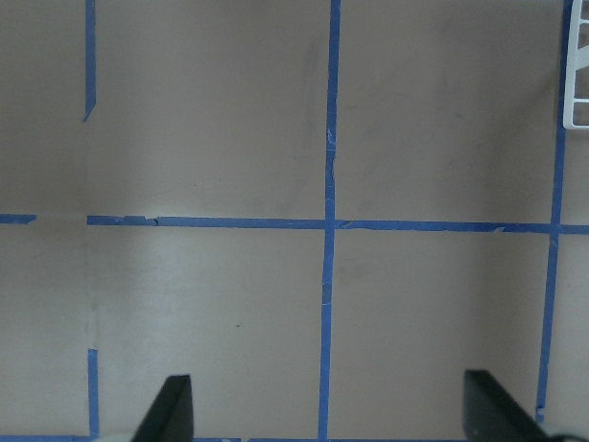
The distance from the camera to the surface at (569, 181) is 18.2 in.
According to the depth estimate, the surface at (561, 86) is 17.9 in from the camera.
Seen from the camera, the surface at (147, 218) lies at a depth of 18.0 in.
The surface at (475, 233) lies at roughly 18.3 in from the camera.
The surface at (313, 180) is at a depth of 18.0 in.
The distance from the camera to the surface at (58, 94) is 17.5 in.
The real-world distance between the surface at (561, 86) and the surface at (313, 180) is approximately 10.8 in.
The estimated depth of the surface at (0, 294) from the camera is 18.2 in.
